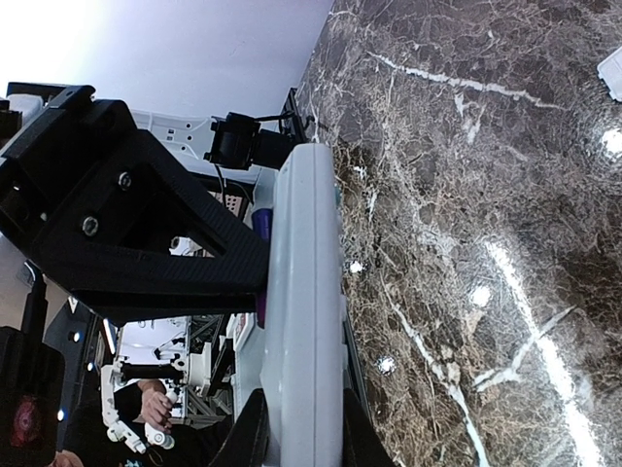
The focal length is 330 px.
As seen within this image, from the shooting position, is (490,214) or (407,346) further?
(407,346)

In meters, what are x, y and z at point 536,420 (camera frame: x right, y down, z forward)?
(0.111, 0.088, 0.113)

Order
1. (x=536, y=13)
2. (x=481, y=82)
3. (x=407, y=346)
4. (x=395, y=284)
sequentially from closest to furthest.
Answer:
(x=536, y=13), (x=481, y=82), (x=407, y=346), (x=395, y=284)

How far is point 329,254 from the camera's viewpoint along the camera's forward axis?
0.283 feet

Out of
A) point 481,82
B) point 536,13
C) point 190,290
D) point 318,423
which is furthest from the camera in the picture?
point 481,82

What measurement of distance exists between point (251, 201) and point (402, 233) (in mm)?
623

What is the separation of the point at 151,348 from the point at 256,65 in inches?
138.07

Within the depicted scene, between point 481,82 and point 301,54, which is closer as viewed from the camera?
point 481,82

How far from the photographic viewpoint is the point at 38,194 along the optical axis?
0.307 ft

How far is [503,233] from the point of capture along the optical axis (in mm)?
159

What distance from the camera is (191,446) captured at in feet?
2.614

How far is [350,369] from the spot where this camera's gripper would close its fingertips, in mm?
205

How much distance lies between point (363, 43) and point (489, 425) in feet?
1.343

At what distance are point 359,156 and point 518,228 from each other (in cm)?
21.2

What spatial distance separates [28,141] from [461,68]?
0.256 metres

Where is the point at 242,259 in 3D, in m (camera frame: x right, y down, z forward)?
(-0.018, 0.008, 0.102)

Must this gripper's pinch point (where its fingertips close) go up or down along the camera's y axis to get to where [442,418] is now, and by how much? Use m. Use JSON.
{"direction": "down", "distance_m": 0.060}

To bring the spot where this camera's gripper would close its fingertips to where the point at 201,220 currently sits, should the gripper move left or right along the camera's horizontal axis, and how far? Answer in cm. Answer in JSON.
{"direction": "left", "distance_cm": 3.4}

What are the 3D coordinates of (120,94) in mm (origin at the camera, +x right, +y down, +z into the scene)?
(-403, -309, 620)

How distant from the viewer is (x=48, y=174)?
0.095 metres

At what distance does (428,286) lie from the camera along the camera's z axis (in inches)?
8.33

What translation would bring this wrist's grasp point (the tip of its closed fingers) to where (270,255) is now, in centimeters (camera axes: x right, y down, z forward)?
(-1.0, -4.5, 0.9)

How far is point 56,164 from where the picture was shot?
9.8 centimetres

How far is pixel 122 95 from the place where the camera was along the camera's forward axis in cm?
62.6

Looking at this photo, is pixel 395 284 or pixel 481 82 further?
pixel 395 284

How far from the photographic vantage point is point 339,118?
40.2 centimetres
